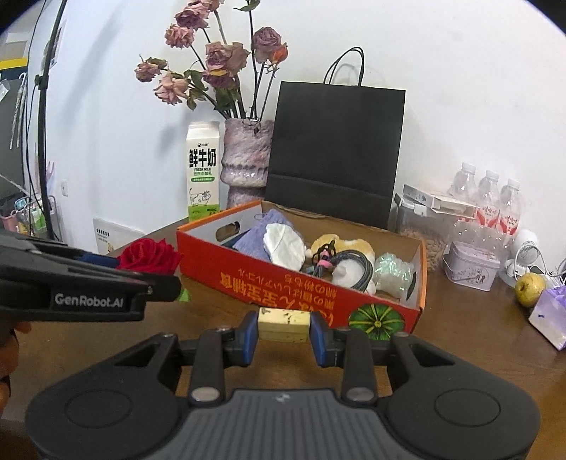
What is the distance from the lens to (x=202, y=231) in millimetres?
397

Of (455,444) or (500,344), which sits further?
(500,344)

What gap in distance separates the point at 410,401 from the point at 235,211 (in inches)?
17.41

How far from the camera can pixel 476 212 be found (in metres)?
0.431

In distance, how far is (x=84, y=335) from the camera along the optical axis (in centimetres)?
23.2

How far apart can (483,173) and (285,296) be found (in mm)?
518

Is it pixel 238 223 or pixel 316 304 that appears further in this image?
pixel 238 223

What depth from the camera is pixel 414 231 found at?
0.444 m

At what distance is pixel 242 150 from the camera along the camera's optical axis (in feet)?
1.660

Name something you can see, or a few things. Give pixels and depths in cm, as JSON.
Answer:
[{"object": "small cork block", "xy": [283, 324], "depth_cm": 13.8}]

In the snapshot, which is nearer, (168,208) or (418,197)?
(418,197)

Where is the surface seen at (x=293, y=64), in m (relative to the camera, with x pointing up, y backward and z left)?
(0.456, -0.508, -0.022)

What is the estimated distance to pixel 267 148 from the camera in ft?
1.695

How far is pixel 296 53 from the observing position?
1.618ft

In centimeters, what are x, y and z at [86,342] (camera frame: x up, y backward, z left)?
(-9.8, -22.4, 22.3)

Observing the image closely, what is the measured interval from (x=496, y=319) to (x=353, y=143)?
39.8 centimetres

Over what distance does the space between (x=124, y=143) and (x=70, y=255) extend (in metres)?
0.875

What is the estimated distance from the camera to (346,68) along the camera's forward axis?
0.471m
